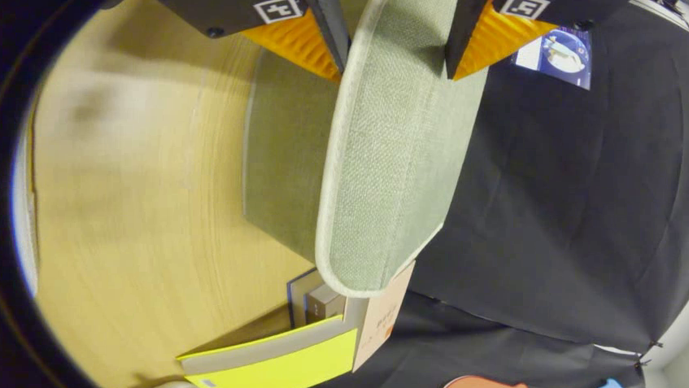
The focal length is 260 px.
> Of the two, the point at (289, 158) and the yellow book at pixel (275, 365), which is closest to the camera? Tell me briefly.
Pretty sure it's the point at (289, 158).
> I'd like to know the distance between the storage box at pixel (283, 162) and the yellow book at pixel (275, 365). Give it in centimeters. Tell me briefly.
It's about 30.6 centimetres.
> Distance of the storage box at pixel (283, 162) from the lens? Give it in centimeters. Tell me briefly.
The depth is 21.6 centimetres.
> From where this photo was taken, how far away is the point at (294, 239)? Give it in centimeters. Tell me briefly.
It's roughly 23.1 centimetres from the lens.
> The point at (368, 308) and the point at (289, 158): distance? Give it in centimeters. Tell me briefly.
About 28.6 centimetres.
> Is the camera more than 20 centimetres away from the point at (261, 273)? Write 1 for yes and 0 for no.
1
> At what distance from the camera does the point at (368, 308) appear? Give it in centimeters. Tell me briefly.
Somewhere near 36.1 centimetres.
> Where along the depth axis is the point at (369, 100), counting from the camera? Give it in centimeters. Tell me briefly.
It's about 12.0 centimetres away.
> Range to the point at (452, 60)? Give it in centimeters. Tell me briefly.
Estimated at 11.3 centimetres.
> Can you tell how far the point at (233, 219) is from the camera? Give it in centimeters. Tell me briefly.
The camera is 28.4 centimetres from the point at (233, 219).
